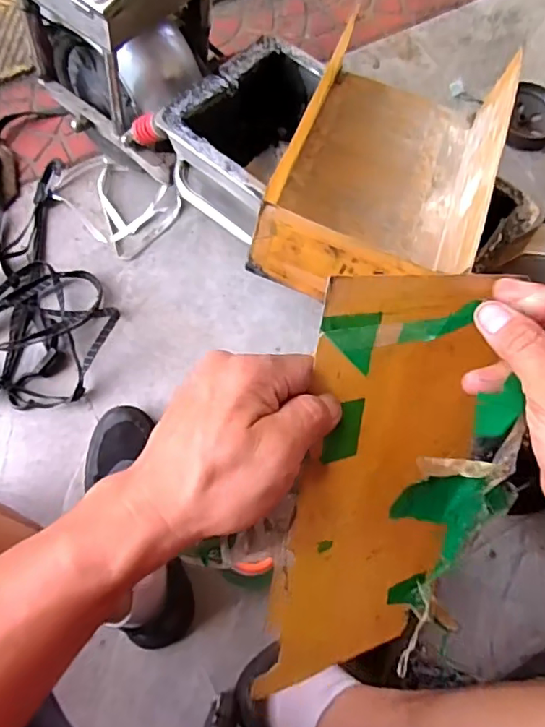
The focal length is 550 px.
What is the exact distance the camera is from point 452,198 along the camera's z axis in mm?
603

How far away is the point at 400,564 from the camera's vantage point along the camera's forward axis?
46.4cm

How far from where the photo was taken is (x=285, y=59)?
658 millimetres

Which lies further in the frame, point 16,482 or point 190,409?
point 16,482

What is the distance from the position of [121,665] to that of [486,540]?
489mm

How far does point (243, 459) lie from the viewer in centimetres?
28.2

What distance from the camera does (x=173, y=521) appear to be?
28.1cm

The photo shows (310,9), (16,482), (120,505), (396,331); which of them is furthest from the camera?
(310,9)

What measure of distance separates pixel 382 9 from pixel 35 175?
72.8 cm

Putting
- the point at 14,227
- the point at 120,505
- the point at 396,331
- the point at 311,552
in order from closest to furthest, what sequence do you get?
the point at 120,505, the point at 396,331, the point at 311,552, the point at 14,227

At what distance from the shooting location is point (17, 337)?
0.796 metres

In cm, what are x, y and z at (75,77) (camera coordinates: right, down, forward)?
(-28.4, -41.3, 74.0)

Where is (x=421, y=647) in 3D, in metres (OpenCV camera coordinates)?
(0.182, 0.345, 0.735)

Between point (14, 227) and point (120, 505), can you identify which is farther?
point (14, 227)

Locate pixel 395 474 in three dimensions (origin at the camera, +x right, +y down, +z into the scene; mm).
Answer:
(88, 78, 416)

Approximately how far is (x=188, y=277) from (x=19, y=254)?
0.866 ft

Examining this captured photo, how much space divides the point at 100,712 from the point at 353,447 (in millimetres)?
545

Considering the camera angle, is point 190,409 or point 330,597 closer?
point 190,409

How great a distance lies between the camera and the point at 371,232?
565mm

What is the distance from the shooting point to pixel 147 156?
703 mm

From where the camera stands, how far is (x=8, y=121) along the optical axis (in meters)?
0.903

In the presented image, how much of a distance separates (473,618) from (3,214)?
0.883 metres

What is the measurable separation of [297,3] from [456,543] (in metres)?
1.025
